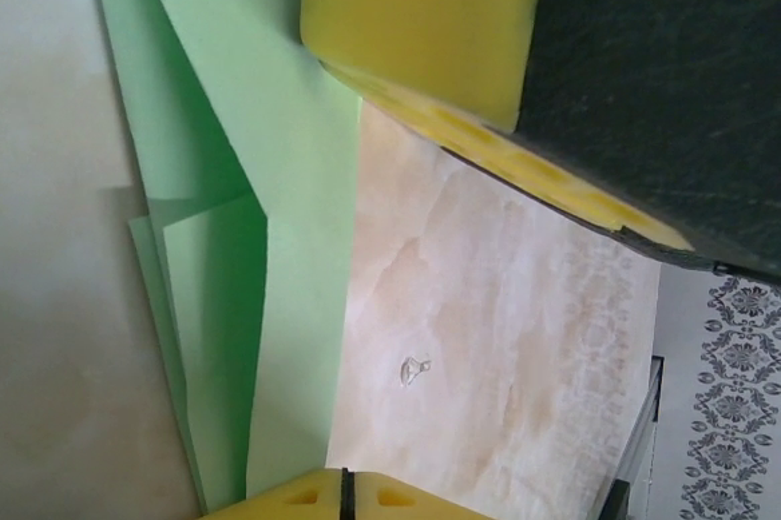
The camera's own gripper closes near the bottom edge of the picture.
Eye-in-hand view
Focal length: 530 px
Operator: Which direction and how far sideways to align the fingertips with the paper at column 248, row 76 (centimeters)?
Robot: 1.4 cm left or so.
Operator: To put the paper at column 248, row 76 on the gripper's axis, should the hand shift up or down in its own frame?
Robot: You'd move up.
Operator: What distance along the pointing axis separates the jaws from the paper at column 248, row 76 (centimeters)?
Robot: Close to 0.8 cm.
